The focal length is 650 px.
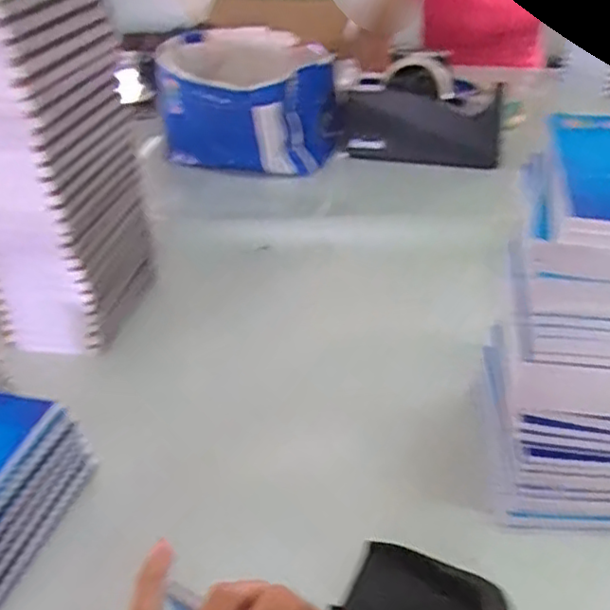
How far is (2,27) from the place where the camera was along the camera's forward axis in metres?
0.388

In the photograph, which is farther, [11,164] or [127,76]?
[127,76]

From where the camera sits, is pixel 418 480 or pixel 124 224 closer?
pixel 418 480

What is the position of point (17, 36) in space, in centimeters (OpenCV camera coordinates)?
(-17.7, -16.5, 39.9)

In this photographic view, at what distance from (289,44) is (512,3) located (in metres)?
0.472

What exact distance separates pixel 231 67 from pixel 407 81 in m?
0.258

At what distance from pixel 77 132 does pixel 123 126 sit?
6.1cm

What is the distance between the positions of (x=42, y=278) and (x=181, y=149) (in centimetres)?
32.7

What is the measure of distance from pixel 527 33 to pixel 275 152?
2.069 feet

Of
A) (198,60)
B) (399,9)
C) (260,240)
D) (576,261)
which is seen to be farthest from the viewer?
(399,9)

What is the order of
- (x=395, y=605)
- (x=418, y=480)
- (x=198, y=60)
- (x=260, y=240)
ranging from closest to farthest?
(x=395, y=605) < (x=418, y=480) < (x=260, y=240) < (x=198, y=60)

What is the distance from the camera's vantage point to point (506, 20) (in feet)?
3.660

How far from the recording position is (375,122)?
0.791m

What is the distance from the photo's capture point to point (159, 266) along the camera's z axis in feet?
2.018

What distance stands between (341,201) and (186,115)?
0.200m

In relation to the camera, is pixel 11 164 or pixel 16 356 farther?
pixel 16 356

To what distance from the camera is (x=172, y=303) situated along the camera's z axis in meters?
0.583

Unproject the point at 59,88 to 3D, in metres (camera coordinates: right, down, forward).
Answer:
(-0.167, -0.147, 0.440)

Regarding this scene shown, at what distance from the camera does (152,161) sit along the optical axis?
0.824m

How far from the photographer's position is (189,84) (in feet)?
2.364

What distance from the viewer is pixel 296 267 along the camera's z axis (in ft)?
2.089

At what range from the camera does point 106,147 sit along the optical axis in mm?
511

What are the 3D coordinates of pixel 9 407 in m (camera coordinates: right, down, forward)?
(-0.193, 0.067, 0.423)
